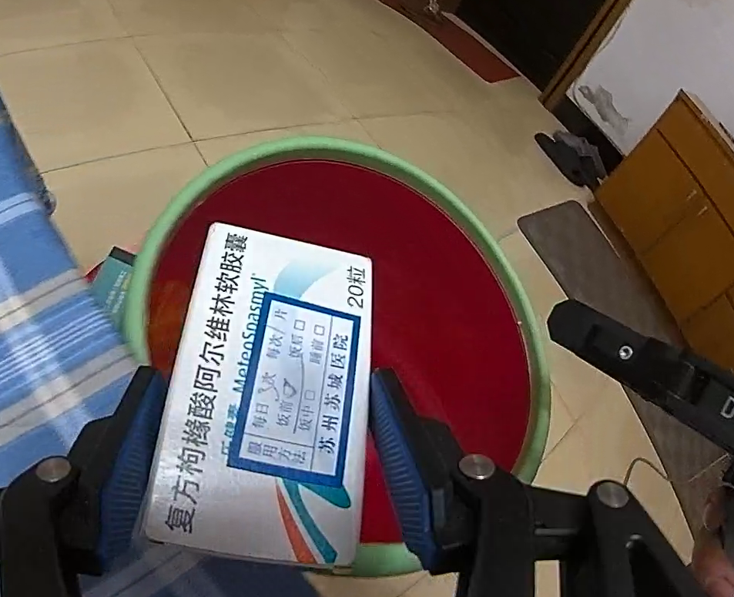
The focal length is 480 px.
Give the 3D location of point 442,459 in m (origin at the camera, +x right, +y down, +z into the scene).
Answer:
(0.016, 0.031, 0.089)

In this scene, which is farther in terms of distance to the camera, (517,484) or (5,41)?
(5,41)

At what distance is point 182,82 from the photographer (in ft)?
3.524

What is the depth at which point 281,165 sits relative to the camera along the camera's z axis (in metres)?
0.277

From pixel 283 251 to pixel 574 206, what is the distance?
1.710 metres

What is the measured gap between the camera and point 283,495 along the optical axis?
0.100 meters

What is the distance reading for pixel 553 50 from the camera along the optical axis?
208.6 cm

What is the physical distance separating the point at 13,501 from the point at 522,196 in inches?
61.89

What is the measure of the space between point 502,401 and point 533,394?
0.093 ft

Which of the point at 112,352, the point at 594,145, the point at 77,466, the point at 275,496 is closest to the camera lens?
the point at 77,466

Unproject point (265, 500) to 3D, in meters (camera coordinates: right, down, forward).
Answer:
(-0.021, 0.046, 0.098)

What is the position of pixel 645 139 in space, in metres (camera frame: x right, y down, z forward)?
(0.983, -0.499, 1.356)

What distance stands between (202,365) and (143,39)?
139.0cm

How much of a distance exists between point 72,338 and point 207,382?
0.077 m

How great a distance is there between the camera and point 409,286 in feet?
1.190

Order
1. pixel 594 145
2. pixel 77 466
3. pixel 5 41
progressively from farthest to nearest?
1. pixel 594 145
2. pixel 5 41
3. pixel 77 466

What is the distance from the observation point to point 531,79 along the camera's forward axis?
224.7 cm

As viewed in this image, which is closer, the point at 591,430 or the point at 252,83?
the point at 591,430

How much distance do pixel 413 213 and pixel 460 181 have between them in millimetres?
1096

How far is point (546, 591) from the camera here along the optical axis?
78.5 centimetres

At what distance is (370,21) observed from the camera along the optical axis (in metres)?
1.778

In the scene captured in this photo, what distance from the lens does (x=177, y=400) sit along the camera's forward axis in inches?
4.00
